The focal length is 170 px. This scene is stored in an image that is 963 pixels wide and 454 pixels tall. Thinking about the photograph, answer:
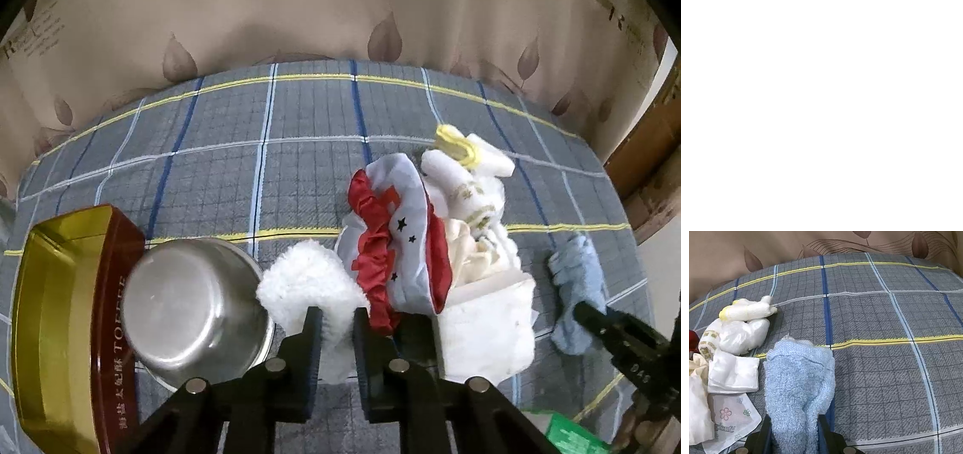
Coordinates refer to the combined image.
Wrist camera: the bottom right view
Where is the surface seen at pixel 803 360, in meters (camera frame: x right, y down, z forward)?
(-0.016, 0.013, 0.120)

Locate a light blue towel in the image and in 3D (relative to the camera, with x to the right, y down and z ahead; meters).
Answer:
[800, 382], at (-0.017, 0.027, 0.110)

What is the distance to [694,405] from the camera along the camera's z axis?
0.114m

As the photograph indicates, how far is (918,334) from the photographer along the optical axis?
0.635ft

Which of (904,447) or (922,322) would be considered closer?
(904,447)

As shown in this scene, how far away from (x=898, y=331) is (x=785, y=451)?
18.4 cm

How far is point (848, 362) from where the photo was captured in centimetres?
17.9

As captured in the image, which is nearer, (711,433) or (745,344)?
(711,433)

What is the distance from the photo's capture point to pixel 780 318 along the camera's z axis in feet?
0.823

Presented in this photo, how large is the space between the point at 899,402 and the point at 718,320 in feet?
0.808

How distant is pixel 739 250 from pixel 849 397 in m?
0.397

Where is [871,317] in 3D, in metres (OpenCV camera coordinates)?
(0.063, -0.035, 0.223)

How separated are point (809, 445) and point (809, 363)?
0.186ft

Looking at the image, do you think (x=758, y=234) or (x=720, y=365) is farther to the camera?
(x=758, y=234)

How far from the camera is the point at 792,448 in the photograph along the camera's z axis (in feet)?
0.277

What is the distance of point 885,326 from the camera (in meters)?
0.209

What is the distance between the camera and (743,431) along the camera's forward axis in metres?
0.135

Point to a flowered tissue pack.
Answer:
(730,420)

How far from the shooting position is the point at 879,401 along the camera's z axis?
0.479 feet
